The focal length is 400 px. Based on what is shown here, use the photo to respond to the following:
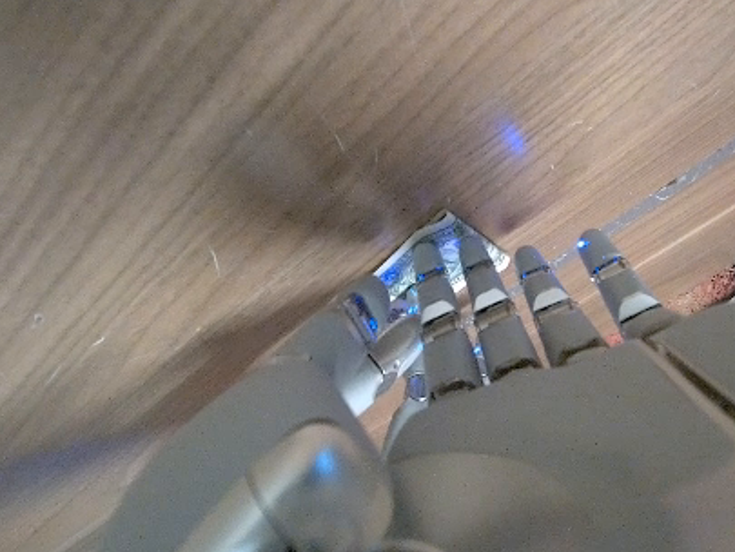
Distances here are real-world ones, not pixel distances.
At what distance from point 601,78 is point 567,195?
62 millimetres

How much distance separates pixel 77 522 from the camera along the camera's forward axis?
0.352m

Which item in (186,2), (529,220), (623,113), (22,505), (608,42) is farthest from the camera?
(22,505)

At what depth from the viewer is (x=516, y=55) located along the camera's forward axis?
125mm

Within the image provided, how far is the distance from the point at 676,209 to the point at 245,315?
0.881ft

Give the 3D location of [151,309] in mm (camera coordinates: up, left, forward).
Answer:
(-12, 83, 181)

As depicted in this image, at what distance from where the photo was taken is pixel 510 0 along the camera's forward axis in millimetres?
111

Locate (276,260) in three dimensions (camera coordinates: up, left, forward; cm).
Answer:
(0.6, 3.5, 17.6)

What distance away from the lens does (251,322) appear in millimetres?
206

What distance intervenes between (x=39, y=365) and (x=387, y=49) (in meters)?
0.180

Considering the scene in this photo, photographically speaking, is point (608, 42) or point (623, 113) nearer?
point (608, 42)

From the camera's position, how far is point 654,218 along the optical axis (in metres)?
0.238

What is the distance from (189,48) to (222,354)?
14.9 cm

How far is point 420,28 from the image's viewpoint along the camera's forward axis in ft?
0.369

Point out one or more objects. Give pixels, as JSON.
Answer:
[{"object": "bill", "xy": [447, 247]}]

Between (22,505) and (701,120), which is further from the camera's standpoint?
(22,505)

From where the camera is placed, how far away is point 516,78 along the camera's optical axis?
0.432ft

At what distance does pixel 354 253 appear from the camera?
186mm
